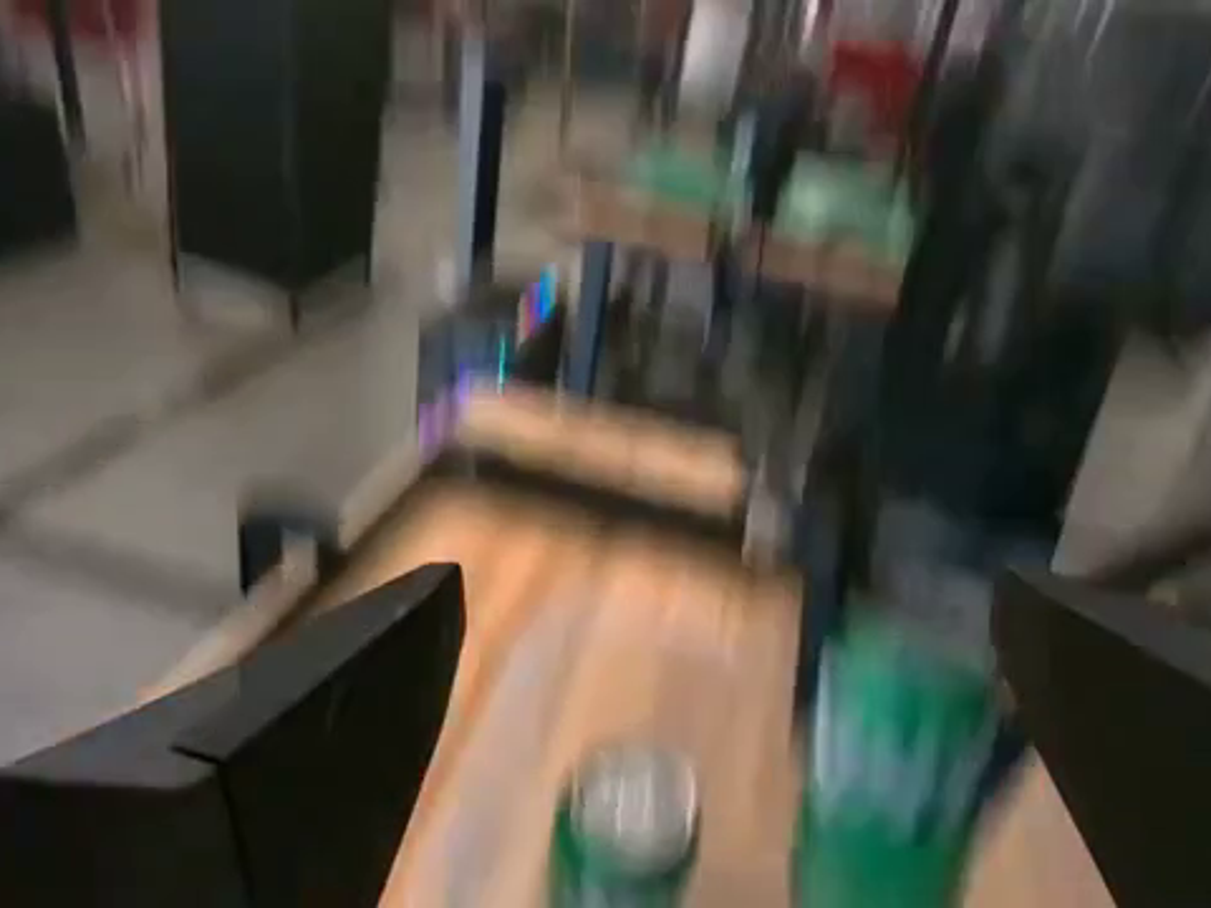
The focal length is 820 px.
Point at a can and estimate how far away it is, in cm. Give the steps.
Position in the image: (624, 841)
Opposite edges: (556, 826), (697, 826)
Span in the image = 697 - 556 = 141 px
Physical span ≈ 6.1 cm
Depth = focal length · physical span / span in the image = 820 · 6.1 / 141 = 35.5 cm
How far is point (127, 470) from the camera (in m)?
2.023
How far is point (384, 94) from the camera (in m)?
3.148
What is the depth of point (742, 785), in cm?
50.8
